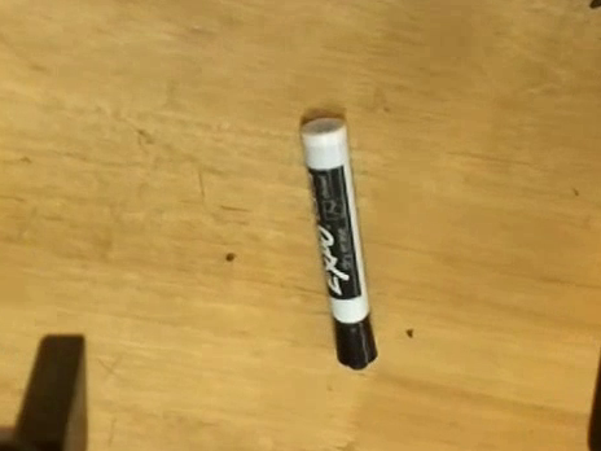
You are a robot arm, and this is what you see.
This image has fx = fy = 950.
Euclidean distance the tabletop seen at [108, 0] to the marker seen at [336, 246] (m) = 0.14
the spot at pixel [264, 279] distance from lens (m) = 0.43
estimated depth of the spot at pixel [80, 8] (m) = 0.37
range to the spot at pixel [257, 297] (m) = 0.44
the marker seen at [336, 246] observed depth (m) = 0.40
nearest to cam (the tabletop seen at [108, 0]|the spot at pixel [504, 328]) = tabletop seen at [108, 0]
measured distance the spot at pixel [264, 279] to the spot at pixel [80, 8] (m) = 0.15
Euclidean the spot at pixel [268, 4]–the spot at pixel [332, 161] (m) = 0.07
